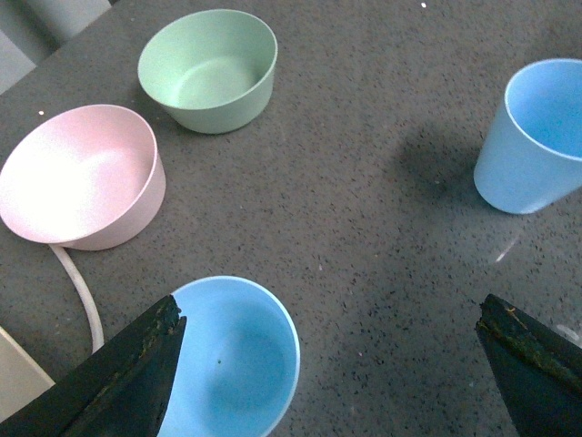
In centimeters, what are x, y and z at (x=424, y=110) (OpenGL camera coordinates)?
(11.6, 9.9, -31.5)

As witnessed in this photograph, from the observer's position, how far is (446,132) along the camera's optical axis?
303 mm

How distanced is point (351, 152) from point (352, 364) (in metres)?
0.166

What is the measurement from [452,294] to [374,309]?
5.4cm

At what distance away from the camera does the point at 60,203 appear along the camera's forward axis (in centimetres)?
29.5

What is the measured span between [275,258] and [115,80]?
260 millimetres

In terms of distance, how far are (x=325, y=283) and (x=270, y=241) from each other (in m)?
0.052

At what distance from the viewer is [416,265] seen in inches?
10.09

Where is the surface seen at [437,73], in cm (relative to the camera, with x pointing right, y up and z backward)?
(13.6, 13.9, -33.2)

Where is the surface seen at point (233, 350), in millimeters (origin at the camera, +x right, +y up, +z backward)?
(-38, -84, -241)

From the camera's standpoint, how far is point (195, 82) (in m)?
0.351

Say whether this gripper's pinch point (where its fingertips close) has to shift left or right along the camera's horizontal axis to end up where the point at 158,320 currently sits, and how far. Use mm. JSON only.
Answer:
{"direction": "left", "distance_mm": 40}

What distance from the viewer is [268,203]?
0.948 feet

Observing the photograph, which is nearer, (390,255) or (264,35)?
(390,255)

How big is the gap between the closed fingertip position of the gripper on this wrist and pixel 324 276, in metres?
0.159

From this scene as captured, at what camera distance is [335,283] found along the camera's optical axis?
25.6cm

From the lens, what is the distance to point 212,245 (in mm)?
277

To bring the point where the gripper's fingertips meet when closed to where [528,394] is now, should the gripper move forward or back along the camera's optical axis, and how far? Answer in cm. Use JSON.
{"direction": "back", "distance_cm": 2.1}

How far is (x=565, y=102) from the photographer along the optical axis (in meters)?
0.235

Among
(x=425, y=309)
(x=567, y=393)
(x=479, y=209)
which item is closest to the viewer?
(x=567, y=393)

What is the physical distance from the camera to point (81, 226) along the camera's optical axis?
29.0 centimetres

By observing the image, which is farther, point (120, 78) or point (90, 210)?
point (120, 78)

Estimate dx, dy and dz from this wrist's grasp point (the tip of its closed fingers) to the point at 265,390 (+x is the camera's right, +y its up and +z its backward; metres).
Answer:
(-0.025, -0.084, -0.127)

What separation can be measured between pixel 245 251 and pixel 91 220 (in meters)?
0.131

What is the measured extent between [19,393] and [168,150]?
0.675 ft

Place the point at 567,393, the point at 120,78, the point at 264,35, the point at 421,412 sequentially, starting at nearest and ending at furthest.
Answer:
the point at 567,393 → the point at 421,412 → the point at 264,35 → the point at 120,78
